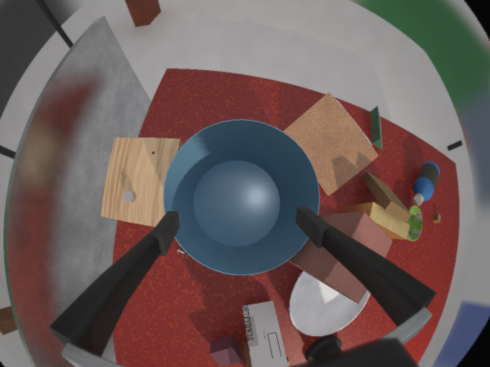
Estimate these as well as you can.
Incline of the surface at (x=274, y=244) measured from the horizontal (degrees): 84
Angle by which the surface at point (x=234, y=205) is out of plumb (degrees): 90
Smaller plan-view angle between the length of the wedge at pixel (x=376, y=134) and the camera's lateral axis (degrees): 73
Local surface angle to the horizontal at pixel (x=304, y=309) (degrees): 29
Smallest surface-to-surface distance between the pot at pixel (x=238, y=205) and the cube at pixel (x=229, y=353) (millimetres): 183
